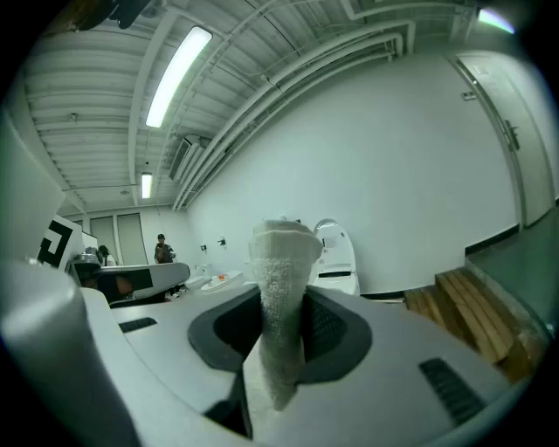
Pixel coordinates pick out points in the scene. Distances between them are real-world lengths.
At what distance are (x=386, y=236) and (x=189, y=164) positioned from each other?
10.424 feet

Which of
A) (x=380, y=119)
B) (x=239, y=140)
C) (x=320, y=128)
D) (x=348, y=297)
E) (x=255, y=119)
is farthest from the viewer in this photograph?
(x=239, y=140)

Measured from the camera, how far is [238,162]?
6.998ft

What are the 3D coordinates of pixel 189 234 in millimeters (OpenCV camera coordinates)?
(-3030, 429, 3901)

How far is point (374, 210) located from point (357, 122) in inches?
35.96

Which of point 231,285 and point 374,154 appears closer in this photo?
point 374,154

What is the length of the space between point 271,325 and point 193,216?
447.9cm

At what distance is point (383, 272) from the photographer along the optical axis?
3.502 ft

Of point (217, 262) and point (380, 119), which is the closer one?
point (380, 119)

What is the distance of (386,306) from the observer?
5.5 centimetres

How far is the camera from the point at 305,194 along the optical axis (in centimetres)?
149.3

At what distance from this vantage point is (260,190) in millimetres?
1889

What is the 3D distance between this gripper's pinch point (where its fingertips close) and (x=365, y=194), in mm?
1341

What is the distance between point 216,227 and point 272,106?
8.368ft

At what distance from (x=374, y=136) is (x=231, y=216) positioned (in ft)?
7.959

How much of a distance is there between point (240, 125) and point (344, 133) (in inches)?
52.38

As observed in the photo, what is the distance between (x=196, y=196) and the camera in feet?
11.077

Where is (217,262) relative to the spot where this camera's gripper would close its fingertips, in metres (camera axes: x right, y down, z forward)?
(-1.558, 0.953, 2.886)

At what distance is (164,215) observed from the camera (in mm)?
3520

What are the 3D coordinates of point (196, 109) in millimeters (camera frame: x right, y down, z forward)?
(-1165, -1548, 1303)

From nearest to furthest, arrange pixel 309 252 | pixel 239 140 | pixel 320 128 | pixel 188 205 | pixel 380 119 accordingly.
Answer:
pixel 309 252 → pixel 380 119 → pixel 320 128 → pixel 239 140 → pixel 188 205

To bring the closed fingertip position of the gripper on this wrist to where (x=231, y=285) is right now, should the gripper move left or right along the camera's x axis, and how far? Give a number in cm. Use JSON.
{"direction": "left", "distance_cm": 70.0}

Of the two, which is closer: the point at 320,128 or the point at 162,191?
the point at 320,128

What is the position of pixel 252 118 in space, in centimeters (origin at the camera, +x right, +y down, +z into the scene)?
(-36.3, -135.5, 145.2)

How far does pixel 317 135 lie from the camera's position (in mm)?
1311

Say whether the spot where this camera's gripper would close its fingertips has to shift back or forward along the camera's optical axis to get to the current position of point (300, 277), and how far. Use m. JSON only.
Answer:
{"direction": "back", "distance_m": 0.023}

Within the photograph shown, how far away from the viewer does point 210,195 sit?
9.348ft
